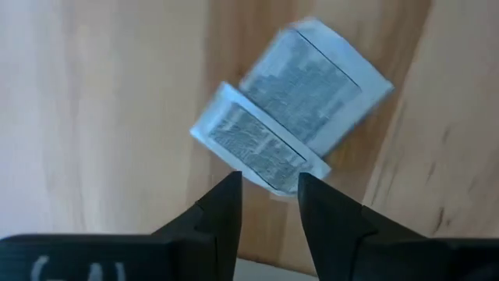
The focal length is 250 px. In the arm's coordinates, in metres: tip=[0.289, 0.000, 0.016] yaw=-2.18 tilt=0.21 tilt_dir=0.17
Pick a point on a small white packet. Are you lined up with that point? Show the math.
Small white packet: at (236, 129)
Spot straight below the gripper: (276, 175)
Error right in the picture ~ -0.019 m
Error up in the picture ~ 0.022 m
Picture right, in the arm's axes = (cos(yaw), sin(yaw)) = (cos(-2.18), sin(-2.18)) = (-0.572, -0.820)
Picture up, in the arm's axes = (-sin(yaw), cos(yaw)) = (0.820, -0.572)
Move = error right * picture right + error up * picture up = -0.019 * (-0.572, -0.820) + 0.022 * (0.820, -0.572) = (0.029, 0.003) m
Target = tip + move = (0.289, 0.000) + (0.029, 0.003) = (0.318, 0.003) m
Distance to move = sqrt(0.029**2 + 0.003**2) = 0.029 m
Lined up (within 0.02 m)? 0.029 >= 0.02, so no
